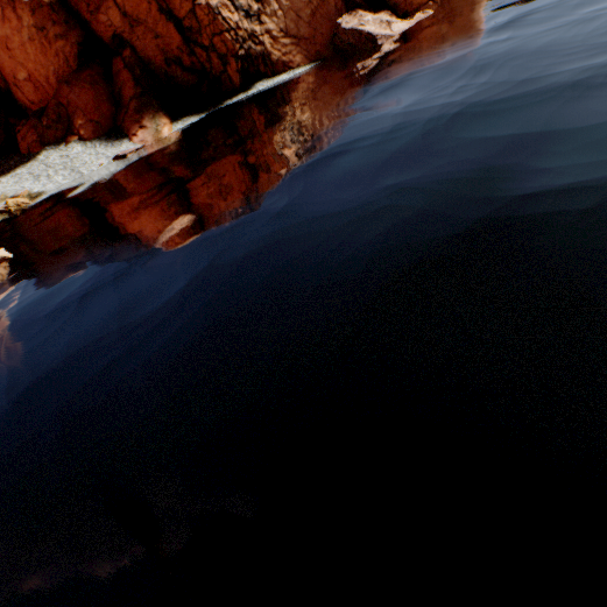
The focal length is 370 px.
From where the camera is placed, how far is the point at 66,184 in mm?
34165

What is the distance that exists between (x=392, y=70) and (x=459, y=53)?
4.50 metres

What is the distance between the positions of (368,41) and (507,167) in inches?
1264

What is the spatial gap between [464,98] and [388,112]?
3.79 m

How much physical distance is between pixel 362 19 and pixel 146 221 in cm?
3331

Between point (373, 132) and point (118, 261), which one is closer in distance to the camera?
point (118, 261)

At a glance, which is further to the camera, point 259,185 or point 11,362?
point 259,185

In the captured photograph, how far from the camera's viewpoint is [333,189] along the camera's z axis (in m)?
14.9

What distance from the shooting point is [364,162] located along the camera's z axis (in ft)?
52.0

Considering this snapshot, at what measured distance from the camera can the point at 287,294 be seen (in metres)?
10.7

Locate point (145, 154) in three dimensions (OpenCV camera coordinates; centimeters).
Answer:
(-1334, -1263, 3285)

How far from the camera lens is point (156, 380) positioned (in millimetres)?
9836

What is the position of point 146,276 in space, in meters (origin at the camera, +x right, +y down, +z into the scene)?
(-6.00, -1.02, 14.74)

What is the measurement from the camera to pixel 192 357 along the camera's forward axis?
10036mm

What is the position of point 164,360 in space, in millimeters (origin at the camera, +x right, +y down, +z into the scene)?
(-3751, 1556, 10348)

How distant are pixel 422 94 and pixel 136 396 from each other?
66.0 feet

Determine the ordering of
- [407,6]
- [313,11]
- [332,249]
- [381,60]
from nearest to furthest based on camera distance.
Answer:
[332,249], [381,60], [313,11], [407,6]

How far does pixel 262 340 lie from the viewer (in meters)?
9.54

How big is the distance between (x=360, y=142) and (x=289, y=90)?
19472mm

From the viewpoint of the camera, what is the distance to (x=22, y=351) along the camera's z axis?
44.5ft

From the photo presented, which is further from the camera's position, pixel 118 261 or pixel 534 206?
pixel 118 261

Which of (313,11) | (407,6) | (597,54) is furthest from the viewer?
(407,6)

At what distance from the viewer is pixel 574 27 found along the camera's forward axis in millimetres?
19952
